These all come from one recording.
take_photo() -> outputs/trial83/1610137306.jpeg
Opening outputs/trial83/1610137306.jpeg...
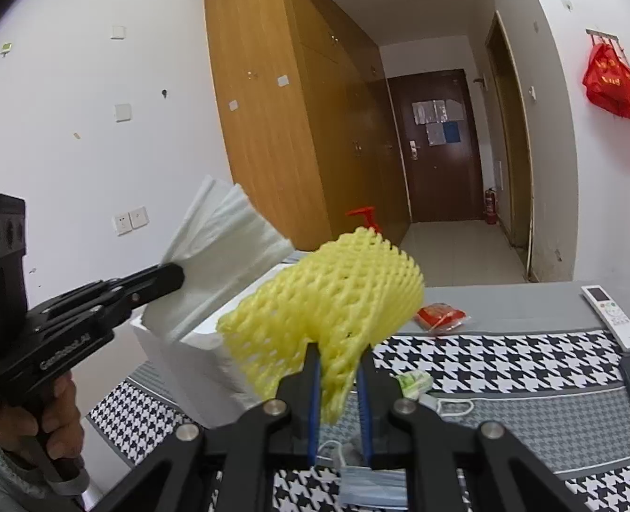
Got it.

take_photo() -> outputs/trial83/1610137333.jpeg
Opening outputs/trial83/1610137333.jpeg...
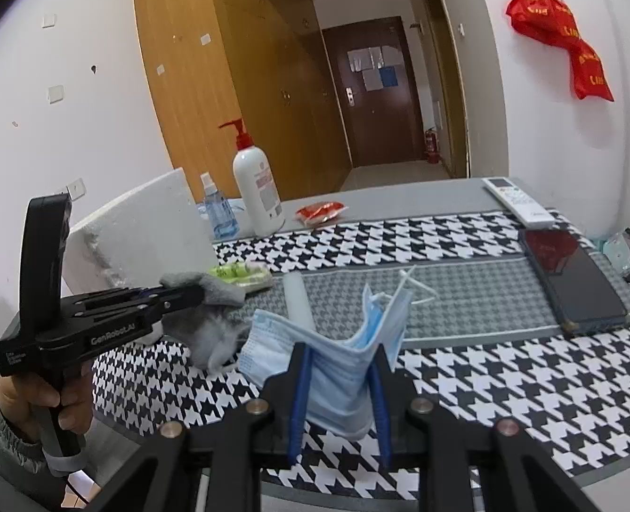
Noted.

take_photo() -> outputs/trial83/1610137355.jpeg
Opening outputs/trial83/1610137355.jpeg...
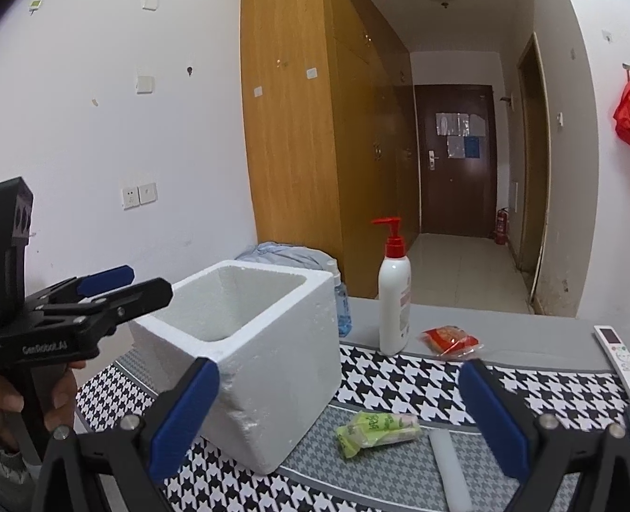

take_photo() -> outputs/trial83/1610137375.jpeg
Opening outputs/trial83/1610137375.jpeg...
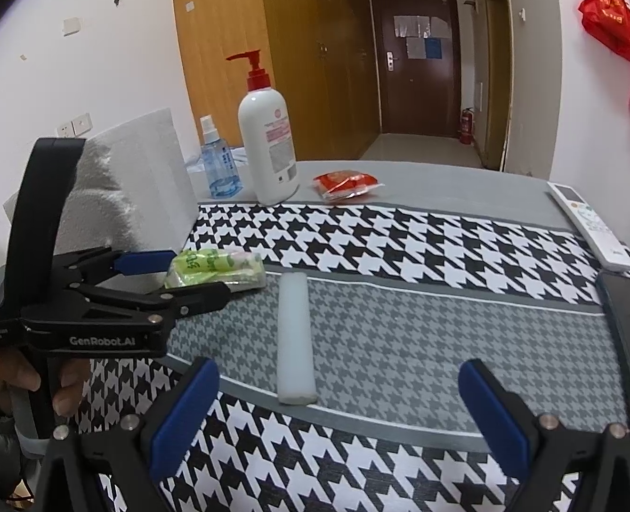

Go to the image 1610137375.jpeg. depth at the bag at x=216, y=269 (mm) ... 217
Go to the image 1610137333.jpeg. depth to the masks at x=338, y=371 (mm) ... 112
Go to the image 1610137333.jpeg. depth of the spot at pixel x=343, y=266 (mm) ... 335
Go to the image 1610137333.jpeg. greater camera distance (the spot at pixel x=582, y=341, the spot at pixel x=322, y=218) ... spot at pixel x=322, y=218
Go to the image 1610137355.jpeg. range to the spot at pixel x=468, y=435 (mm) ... 239
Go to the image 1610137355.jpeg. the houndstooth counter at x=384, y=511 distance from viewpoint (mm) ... 177
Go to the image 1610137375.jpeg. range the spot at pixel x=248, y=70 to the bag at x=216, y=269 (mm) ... 1417
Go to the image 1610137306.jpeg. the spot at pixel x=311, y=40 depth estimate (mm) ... 1445
